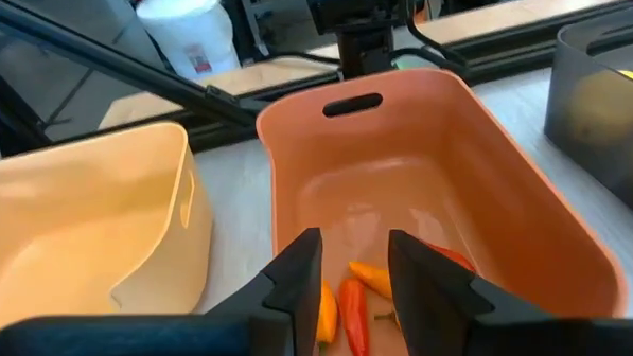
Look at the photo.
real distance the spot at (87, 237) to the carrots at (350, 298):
9.4 in
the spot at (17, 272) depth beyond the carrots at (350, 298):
3.1 in
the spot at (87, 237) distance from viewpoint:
11.8 in
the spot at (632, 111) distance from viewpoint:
8.0 in
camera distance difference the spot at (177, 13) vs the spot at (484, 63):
57.8 in
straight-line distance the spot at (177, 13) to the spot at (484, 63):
73.9 in
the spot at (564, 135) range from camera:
10.3 in
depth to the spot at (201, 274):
9.1 in
